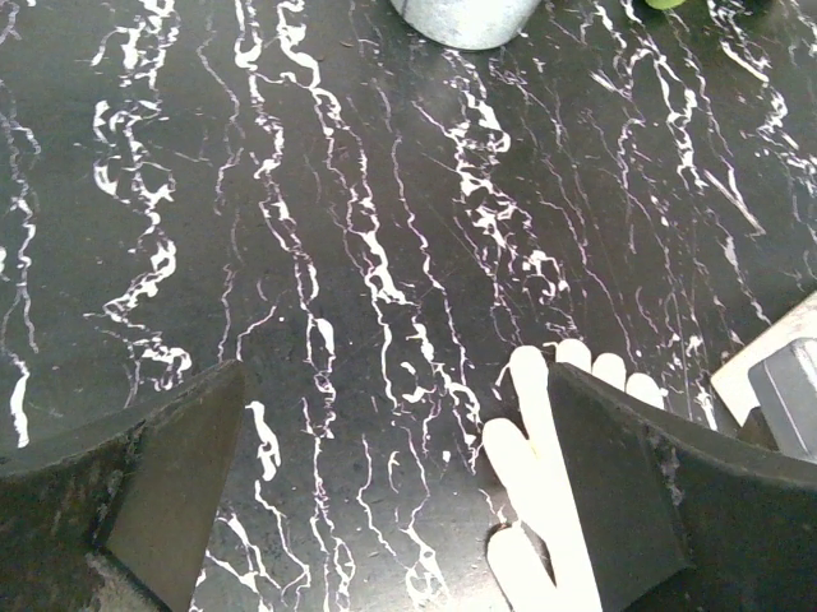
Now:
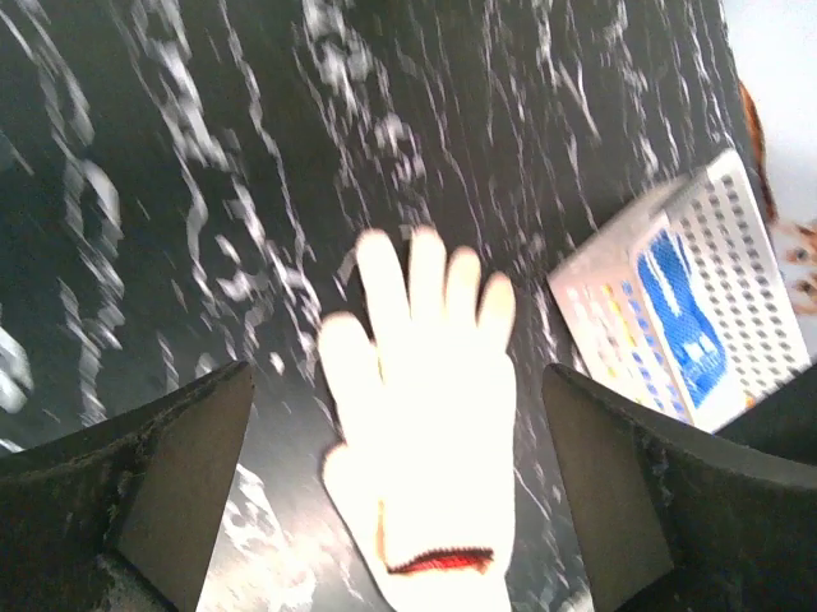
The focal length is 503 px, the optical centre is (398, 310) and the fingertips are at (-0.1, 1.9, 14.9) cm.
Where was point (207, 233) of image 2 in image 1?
[392, 356]
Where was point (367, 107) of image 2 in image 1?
[514, 248]
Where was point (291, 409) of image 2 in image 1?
[459, 497]
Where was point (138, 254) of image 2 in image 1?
[346, 374]
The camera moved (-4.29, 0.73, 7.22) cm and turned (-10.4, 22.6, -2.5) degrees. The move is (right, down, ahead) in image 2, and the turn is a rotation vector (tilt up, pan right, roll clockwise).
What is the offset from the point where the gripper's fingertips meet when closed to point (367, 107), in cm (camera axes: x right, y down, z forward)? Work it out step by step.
In image 1: (514, 248)
Lens distortion: small
With the camera's turn undone = (514, 248) rotated by (10.4, -22.6, 2.5) degrees = (318, 153)
Shift in x = 318 - 367 = -49 px
Pixels from centre = 318 - 398 = -80 px
Depth = (focal length * move right - pixels from centre * move ahead) / shift = (503 * (-4.29) - (-80) * 7.22) / (-49) = (-2157.87 - (-577.6)) / (-49) = -1580.27 / (-49) = 32.3 cm
Right of the camera ~ -2.1 cm
Down from the camera ~ -13.1 cm
From the fingertips = (right, down, depth) - fingertips = (-2.1, -13.1, 32.3) - (-0.1, 1.9, 14.9) = (-2.0, -15.0, 17.4) cm
Would closing now pinch that exact spot? no
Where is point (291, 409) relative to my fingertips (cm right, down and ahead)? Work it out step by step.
In image 1: (459, 497)
Lens distortion: small
With the camera's turn undone = (459, 497) rotated by (10.4, -22.6, 2.5) degrees = (252, 400)
Shift in x = 252 - 291 = -39 px
Pixels from centre = 252 - 398 = -146 px
Depth = (focal length * move right - pixels from centre * move ahead) / shift = (503 * (-4.29) - (-146) * 7.22) / (-39) = (-2157.87 - (-1054.12)) / (-39) = -1103.75 / (-39) = 28.3 cm
Right of the camera = (x - centre x) * depth / focal length = (291 - 398) * 28.3 / 503 = -6.0 cm
Down from the camera = (y - centre y) * depth / focal length = (409 - 310) * 28.3 / 503 = 5.6 cm
From the fingertips = (right, down, depth) - fingertips = (-6.0, 5.6, 28.3) - (-0.1, 1.9, 14.9) = (-5.9, 3.7, 13.4) cm
Would closing now pinch that exact spot? no
